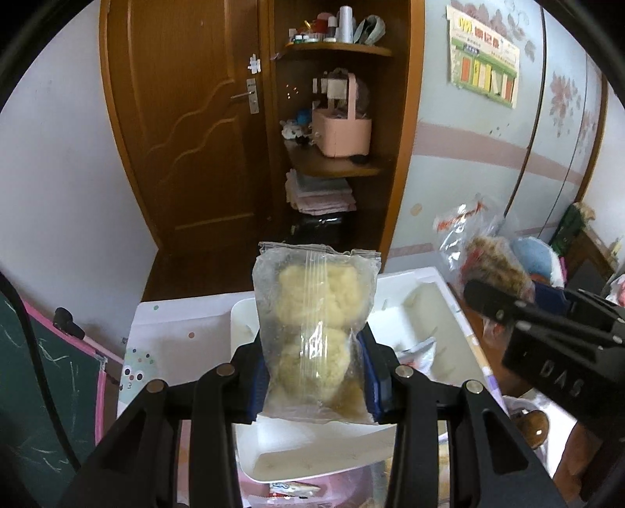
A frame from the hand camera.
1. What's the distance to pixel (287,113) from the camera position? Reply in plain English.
The camera's distance to pixel (287,113) comes out to 1.020 metres.
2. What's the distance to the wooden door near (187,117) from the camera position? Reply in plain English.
The camera's distance to the wooden door near (187,117) comes out to 0.921 metres.
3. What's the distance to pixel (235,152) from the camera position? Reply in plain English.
The camera's distance to pixel (235,152) comes out to 1.127 metres.
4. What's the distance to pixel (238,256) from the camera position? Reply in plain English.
The camera's distance to pixel (238,256) comes out to 1.458 metres.
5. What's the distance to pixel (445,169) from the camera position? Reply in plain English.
The camera's distance to pixel (445,169) comes out to 0.714 metres.
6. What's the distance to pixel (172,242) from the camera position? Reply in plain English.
The camera's distance to pixel (172,242) comes out to 1.415 metres.
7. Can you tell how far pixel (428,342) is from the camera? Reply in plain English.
The camera sees pixel (428,342) at a depth of 0.310 metres.
